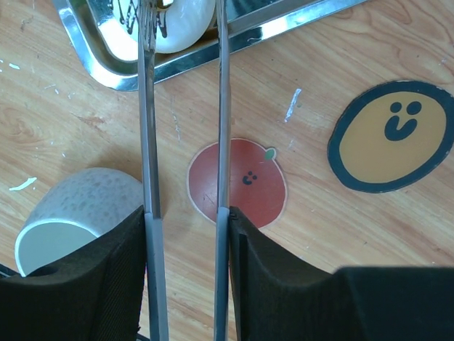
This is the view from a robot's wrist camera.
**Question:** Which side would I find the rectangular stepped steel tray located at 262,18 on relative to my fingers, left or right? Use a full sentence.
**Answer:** Compared with the jaws, the rectangular stepped steel tray located at 262,18 is off to the right.

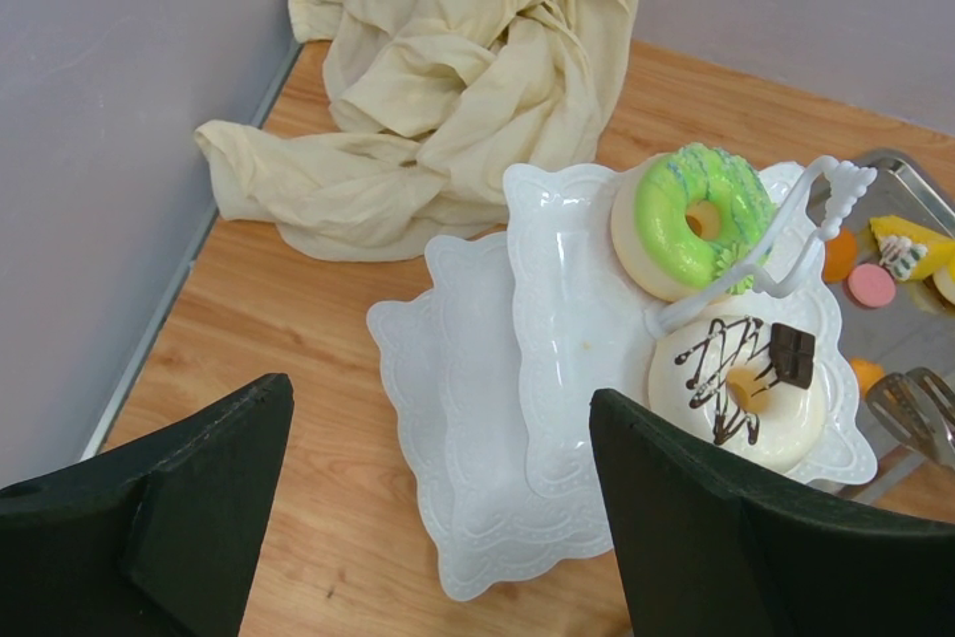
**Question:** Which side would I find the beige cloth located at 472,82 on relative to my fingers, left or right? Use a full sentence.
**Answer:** Compared with the jaws, the beige cloth located at 472,82 is off to the right.

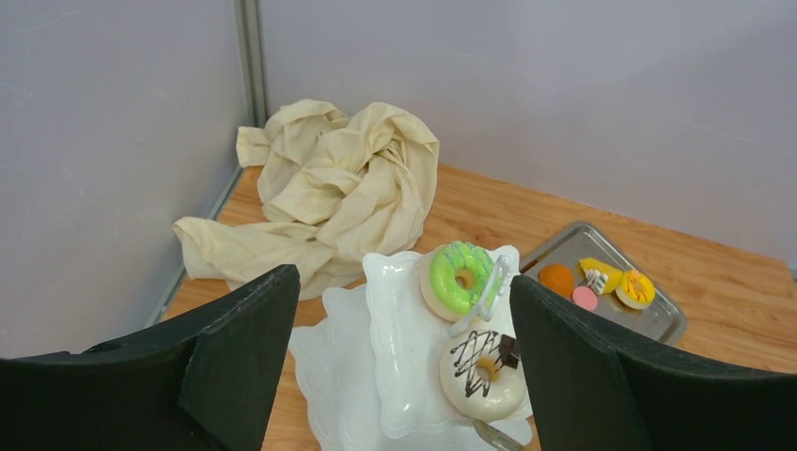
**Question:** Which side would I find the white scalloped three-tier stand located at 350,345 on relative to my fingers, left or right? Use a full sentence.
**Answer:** Compared with the jaws, the white scalloped three-tier stand located at 350,345 is off to the left.

